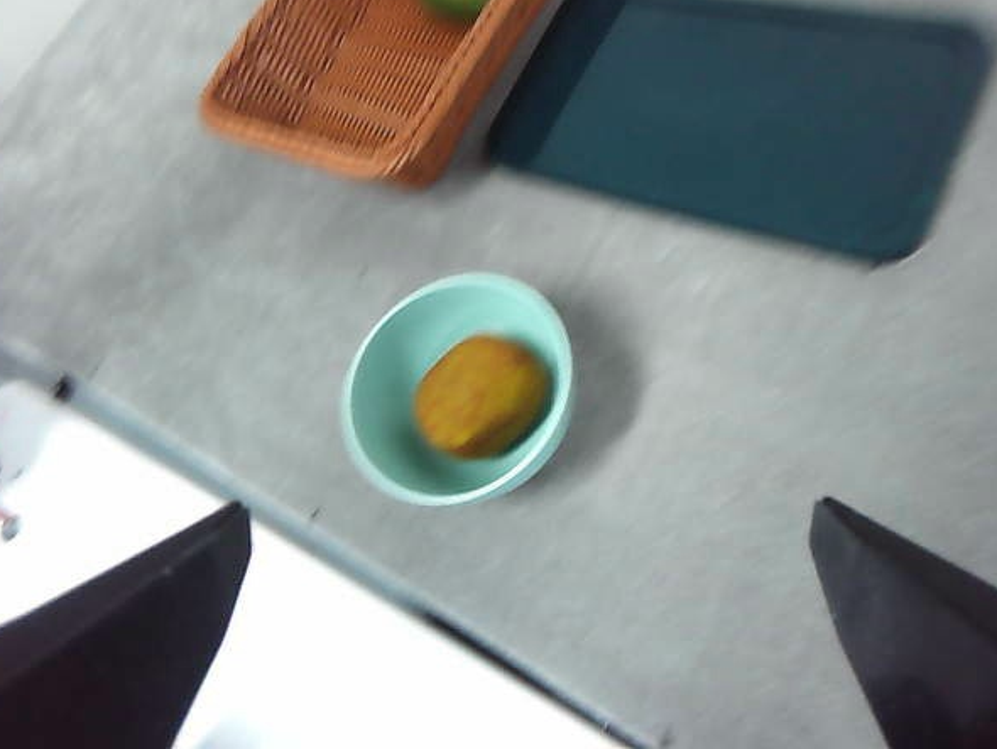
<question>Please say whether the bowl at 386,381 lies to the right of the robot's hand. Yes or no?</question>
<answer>no</answer>
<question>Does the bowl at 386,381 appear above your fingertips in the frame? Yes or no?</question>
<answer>yes</answer>
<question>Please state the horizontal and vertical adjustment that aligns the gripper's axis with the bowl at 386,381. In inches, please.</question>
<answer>3.2 to the left; 4.0 down</answer>
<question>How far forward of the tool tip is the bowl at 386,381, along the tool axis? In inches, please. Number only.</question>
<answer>11.1</answer>
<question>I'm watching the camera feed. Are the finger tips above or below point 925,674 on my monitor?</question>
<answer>above</answer>
